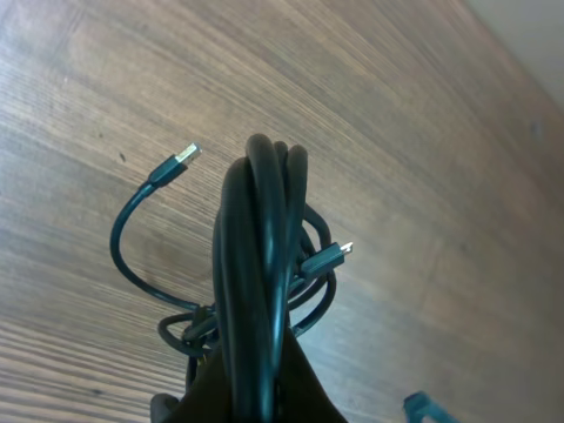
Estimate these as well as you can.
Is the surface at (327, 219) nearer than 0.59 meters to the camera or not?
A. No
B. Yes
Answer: B. Yes
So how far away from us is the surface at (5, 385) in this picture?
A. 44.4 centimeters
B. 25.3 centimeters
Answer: B. 25.3 centimeters
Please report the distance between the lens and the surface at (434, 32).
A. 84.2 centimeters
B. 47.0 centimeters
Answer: B. 47.0 centimeters
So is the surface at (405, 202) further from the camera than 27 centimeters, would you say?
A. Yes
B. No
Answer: A. Yes
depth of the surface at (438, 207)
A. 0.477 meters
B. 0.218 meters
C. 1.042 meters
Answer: A. 0.477 meters
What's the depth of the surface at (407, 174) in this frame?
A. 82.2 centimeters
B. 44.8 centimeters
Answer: B. 44.8 centimeters
